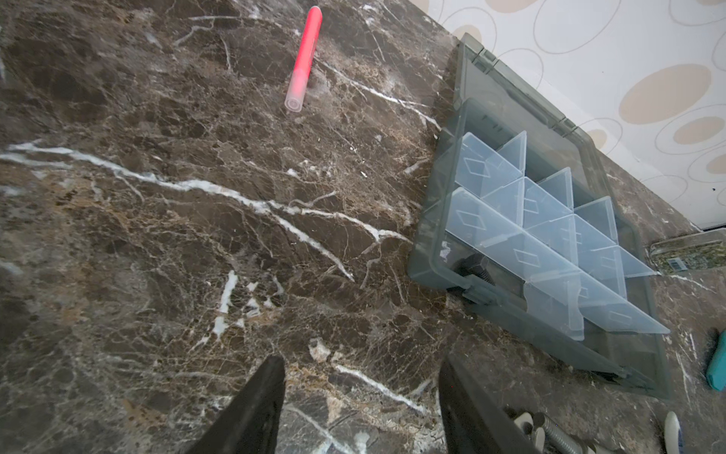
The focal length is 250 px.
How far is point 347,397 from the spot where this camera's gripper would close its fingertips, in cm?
10.7

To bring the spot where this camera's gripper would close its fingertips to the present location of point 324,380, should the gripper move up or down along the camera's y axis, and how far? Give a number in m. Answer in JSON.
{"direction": "down", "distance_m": 0.051}

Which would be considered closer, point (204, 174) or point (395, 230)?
point (204, 174)

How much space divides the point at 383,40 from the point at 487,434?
38.7 centimetres

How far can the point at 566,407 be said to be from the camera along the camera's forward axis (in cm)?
25.7

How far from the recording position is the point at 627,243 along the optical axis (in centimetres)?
34.0

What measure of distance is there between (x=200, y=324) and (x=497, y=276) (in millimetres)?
272

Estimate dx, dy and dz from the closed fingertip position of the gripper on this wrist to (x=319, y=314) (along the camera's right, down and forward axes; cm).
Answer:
(-3.0, 1.1, 9.8)

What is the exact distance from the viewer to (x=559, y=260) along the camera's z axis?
0.24 metres

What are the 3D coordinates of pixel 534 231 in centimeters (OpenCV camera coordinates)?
(20.2, 0.6, 29.5)

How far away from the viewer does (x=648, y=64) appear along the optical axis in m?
0.41

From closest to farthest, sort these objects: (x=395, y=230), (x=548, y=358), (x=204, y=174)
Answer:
(x=204, y=174) → (x=395, y=230) → (x=548, y=358)

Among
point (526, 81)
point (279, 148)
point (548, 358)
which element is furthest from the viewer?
point (526, 81)

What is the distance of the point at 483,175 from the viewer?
0.884ft

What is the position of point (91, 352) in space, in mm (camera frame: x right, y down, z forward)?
(-146, 65, 138)

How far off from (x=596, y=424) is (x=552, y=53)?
50.8 cm

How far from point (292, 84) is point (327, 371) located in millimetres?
231

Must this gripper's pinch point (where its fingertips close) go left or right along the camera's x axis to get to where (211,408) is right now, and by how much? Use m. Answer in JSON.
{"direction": "left", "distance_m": 0.088}

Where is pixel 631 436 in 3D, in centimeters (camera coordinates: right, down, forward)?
(29.9, 21.6, 28.0)

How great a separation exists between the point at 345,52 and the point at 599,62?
446 mm

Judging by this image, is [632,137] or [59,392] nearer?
[59,392]

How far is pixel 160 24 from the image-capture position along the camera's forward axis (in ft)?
0.71

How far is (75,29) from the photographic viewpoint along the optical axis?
0.616 feet

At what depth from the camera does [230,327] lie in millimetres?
167

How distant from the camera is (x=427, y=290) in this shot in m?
0.24

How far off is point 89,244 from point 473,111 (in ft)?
1.13
